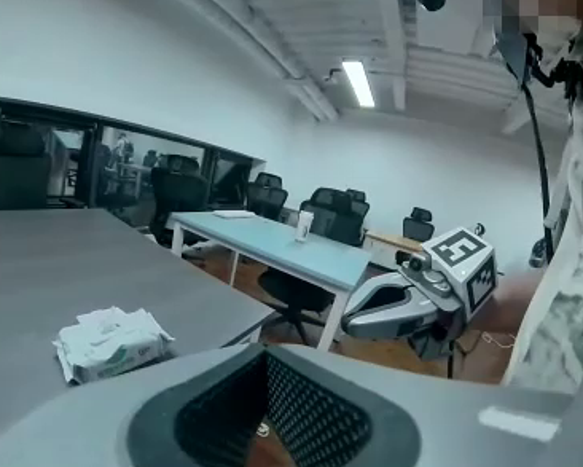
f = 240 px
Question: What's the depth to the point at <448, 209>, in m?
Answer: ~3.17 m

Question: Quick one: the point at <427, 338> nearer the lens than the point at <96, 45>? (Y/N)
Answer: Y

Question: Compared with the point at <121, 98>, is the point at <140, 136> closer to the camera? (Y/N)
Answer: N

